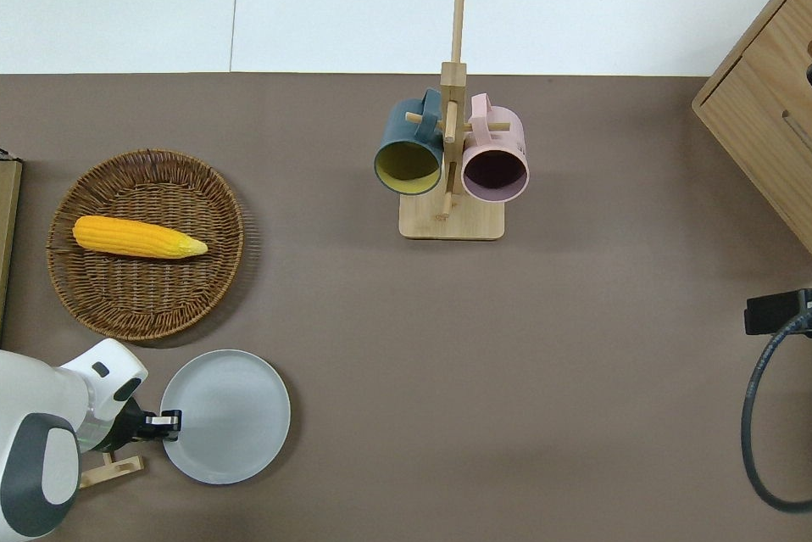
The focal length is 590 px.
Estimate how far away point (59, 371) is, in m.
0.61
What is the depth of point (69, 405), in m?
0.59
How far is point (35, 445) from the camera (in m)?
0.52
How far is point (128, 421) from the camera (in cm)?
68.9
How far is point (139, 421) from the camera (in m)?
0.71
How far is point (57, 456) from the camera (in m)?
0.54
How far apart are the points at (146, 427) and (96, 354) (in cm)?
11.8
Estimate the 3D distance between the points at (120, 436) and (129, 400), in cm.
4.2
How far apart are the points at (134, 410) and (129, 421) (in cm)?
1.6
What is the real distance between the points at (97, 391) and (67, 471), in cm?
10.4
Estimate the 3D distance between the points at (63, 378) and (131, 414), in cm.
11.0
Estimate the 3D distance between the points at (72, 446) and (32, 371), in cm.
8.1
